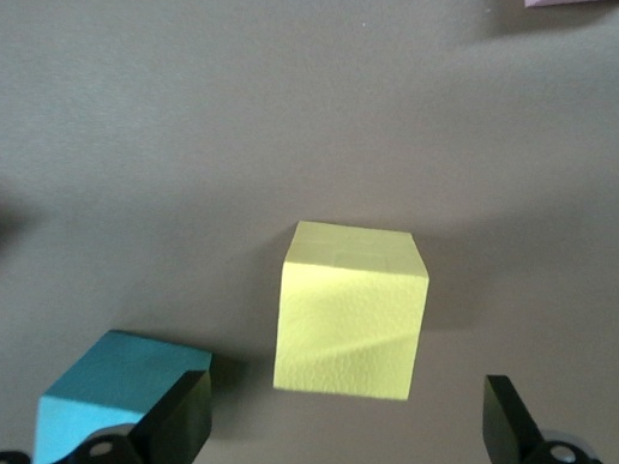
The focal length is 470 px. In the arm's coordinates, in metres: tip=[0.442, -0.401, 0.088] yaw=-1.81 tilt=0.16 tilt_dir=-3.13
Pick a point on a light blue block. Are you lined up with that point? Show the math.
Light blue block: pixel (126, 372)
Where the gripper would land: (349, 346)
Error right in the image ≈ -0.114 m
Error up in the image ≈ -0.028 m
Image right, in the arm's axes = (cos(yaw), sin(yaw)) = (cos(-1.81), sin(-1.81)) = (-0.237, -0.972)
Image up, in the arm's axes = (-sin(yaw), cos(yaw)) = (0.972, -0.237)
Move = error right × image right + error up × image up = -0.114 × (-0.237, -0.972) + (-0.028) × (0.972, -0.237) = (0.000, 0.117) m
New position = tip + move = (0.442, -0.401) + (0.000, 0.117) = (0.442, -0.284) m
Length of the move = √(0.000² + 0.117²) = 0.117 m
Lined up (within 0.02 m)? 0.117 ≥ 0.02, so no
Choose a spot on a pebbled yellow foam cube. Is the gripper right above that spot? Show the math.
Pebbled yellow foam cube: pixel (353, 294)
Where the gripper would land: (349, 346)
Error right in the image ≈ 0.002 m
Error up in the image ≈ 0.024 m
Image right, in the arm's axes = (cos(yaw), sin(yaw)) = (cos(-1.81), sin(-1.81)) = (-0.237, -0.972)
Image up, in the arm's axes = (-sin(yaw), cos(yaw)) = (0.972, -0.237)
Move = error right × image right + error up × image up = 0.002 × (-0.237, -0.972) + 0.024 × (0.972, -0.237) = (0.023, -0.008) m
New position = tip + move = (0.442, -0.401) + (0.023, -0.008) = (0.465, -0.409) m
Length of the move = √(0.023² + (-0.008)²) = 0.024 m
Lined up (within 0.02 m)? 0.024 ≥ 0.02, so no
